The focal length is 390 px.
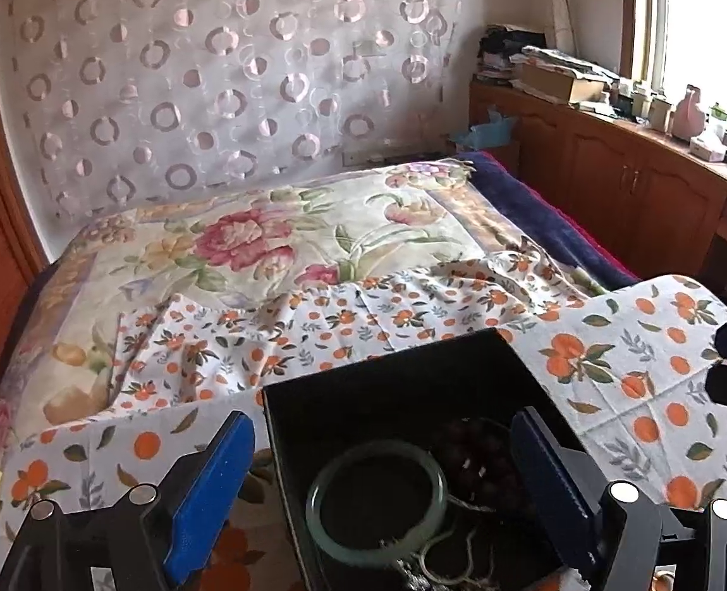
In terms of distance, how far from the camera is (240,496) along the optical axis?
188 mm

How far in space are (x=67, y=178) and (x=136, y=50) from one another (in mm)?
713

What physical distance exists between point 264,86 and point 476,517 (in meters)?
1.91

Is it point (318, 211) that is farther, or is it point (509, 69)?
point (509, 69)

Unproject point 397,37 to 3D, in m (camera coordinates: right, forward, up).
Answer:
(0.153, 1.633, 1.289)

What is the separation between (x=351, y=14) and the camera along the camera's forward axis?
1515 millimetres

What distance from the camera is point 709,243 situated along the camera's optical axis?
874 millimetres

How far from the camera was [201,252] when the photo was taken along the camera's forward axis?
37.10 inches

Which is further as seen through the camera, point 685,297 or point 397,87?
point 397,87

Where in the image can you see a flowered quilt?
(282, 236)

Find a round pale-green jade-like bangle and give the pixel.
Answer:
[377,505]

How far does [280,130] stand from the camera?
1.78m

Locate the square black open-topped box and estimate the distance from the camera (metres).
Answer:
(385, 407), 0.200 metres

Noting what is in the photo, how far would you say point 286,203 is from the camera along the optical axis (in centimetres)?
110.8

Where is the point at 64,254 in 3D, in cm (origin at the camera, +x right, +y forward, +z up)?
(-93.1, 94.4, 13.7)

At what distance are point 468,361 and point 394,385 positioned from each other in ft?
0.14

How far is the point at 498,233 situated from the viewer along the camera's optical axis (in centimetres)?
93.4

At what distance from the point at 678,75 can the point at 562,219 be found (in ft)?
4.05

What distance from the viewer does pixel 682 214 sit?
3.144 feet

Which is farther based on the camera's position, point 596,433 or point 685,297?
point 685,297
